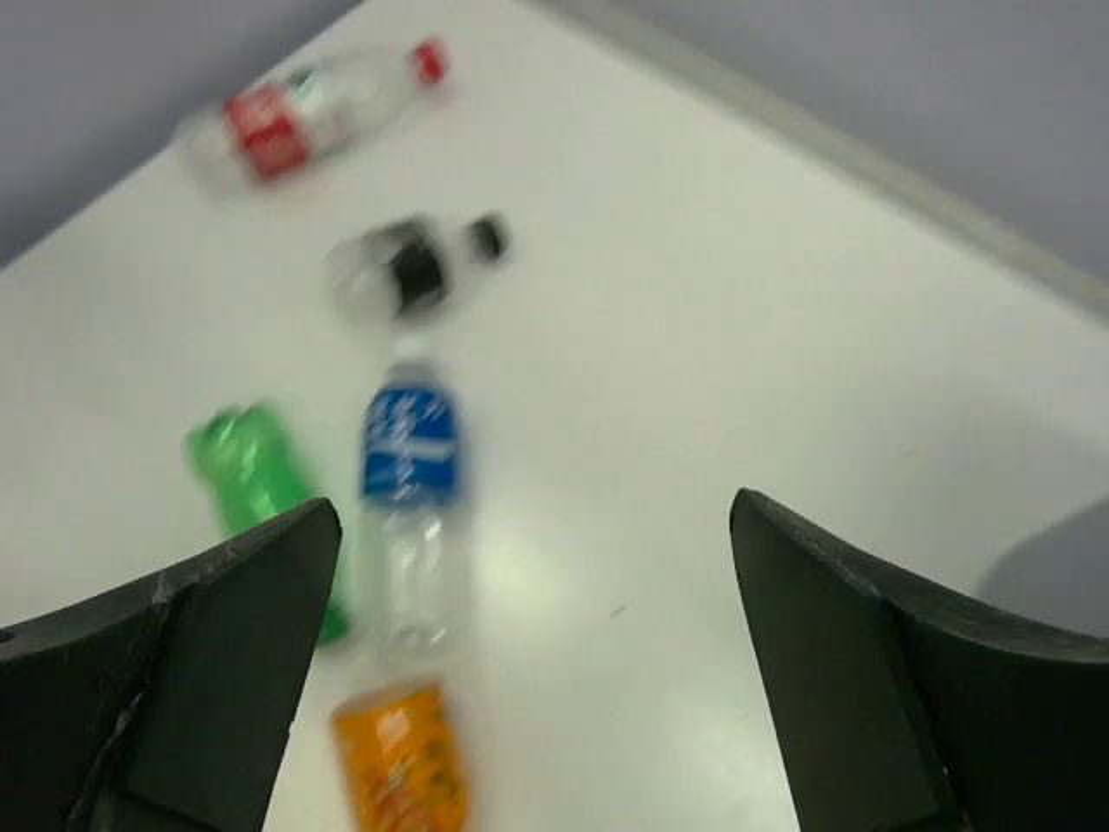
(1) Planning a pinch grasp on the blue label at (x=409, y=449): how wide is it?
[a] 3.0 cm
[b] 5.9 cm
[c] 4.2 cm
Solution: [b]
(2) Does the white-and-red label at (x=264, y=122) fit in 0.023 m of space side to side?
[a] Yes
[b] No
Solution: [b]
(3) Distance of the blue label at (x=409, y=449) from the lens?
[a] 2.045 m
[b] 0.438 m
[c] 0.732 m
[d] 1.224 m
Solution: [b]
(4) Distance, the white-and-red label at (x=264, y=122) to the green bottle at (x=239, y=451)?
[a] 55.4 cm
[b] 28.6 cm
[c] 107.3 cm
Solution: [b]
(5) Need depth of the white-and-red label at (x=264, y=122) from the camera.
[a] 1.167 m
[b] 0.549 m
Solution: [b]
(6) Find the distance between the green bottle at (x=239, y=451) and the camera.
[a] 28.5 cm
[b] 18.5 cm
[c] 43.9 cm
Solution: [c]
